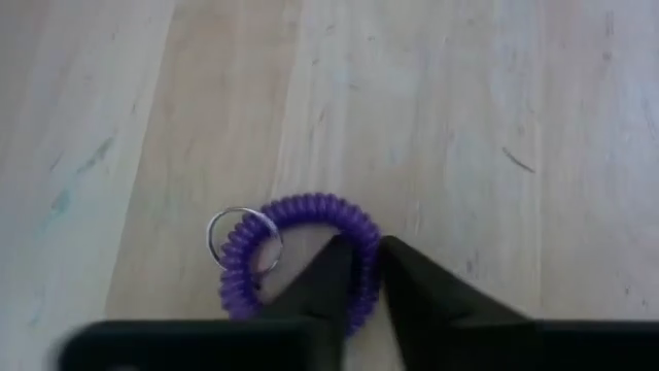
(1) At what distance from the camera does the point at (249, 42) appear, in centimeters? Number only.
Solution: 9.7
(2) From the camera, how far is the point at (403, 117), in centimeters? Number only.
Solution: 9.6
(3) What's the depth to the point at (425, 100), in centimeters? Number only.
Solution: 9.7
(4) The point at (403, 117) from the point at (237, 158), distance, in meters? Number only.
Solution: 0.049
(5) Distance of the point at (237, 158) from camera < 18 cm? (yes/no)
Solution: yes
